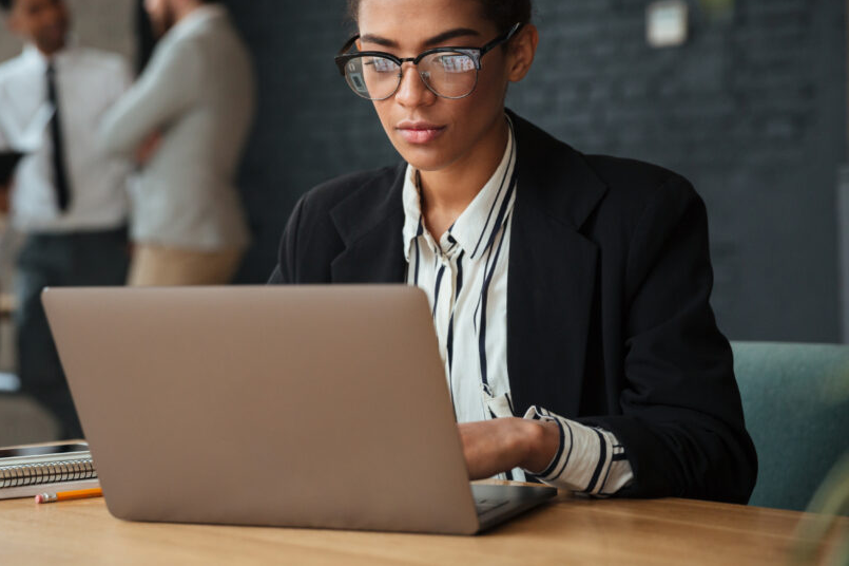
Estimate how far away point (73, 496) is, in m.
1.15
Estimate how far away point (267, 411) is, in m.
0.93
